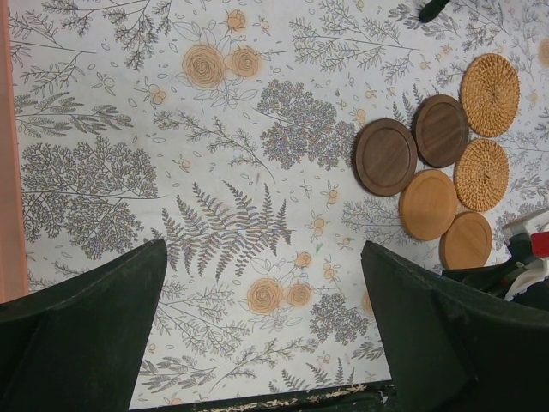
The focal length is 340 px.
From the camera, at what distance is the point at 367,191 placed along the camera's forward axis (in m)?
0.392

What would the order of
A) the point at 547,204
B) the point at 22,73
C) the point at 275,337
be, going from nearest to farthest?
the point at 22,73
the point at 275,337
the point at 547,204

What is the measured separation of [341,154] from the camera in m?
0.375

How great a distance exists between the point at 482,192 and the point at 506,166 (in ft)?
0.189

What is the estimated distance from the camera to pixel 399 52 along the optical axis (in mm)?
388

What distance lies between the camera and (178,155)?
314mm

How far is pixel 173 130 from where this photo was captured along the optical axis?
1.019 feet

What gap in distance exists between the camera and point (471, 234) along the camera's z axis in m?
0.451

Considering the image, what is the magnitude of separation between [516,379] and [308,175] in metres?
0.310

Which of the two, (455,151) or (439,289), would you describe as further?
(455,151)

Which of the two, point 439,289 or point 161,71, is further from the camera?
point 161,71

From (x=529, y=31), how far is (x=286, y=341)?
526mm

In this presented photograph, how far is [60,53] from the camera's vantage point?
0.897 ft

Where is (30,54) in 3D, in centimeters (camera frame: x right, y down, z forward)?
(-19.0, -12.4, 26.7)

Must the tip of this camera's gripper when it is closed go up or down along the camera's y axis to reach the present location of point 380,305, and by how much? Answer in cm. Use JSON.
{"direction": "down", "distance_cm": 1.8}

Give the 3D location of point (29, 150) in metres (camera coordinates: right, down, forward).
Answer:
(-0.195, -0.048, 0.273)

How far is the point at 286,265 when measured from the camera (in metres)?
0.365

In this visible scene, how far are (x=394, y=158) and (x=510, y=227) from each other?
0.148m

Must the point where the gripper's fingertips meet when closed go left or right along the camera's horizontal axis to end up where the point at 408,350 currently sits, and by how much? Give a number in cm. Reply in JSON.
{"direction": "right", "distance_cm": 4.5}

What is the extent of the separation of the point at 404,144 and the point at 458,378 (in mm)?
359

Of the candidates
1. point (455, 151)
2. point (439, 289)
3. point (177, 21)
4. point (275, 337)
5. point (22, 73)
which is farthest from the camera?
point (455, 151)

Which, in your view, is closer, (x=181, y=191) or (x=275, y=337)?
(x=181, y=191)

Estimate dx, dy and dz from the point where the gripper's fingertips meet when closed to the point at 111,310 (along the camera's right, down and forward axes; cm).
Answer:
(-4.5, 1.2, -5.2)

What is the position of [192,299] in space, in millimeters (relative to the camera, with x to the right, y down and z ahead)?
(-74, 90, 333)

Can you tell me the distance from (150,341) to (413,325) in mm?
288

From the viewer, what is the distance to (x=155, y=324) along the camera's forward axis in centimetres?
32.3

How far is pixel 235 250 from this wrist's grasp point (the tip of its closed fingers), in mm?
198
